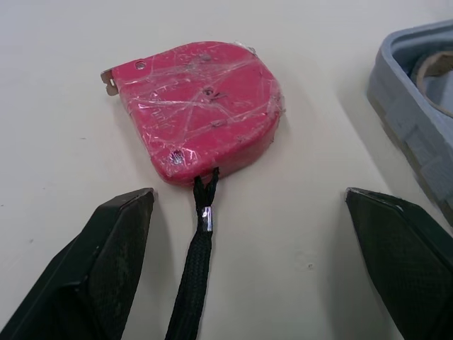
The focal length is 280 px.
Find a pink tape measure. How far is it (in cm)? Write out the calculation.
Position in the image: (202, 106)
Endpoints: (138, 132), (279, 85)
Size in pixels = sqrt((279 - 138)^2 + (132 - 85)^2) = 149 px
Physical size ≈ 5.6 cm
Depth = focal length * physical size / size in pixels = 280 * 5.6 / 149 = 10.5 cm
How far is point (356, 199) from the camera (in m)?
0.094
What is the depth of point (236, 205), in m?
0.099
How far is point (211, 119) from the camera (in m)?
0.099
